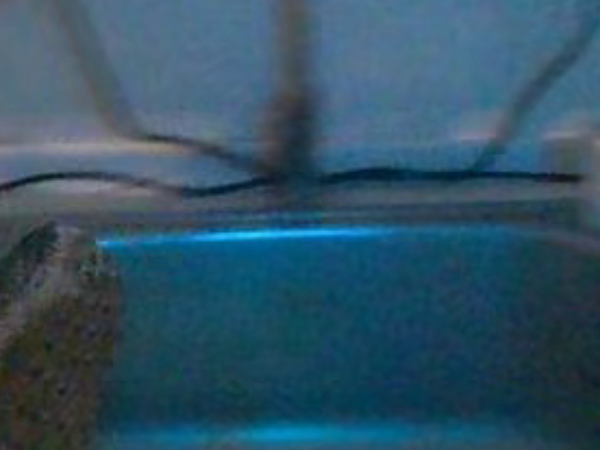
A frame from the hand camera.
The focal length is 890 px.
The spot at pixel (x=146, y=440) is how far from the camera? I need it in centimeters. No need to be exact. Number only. 62
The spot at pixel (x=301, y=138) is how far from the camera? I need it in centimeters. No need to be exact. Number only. 66
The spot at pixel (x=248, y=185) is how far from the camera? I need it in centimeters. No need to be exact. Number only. 67
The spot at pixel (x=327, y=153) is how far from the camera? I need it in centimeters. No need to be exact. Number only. 69
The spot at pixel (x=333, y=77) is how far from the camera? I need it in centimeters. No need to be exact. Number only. 67
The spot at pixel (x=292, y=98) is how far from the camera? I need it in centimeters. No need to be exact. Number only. 65
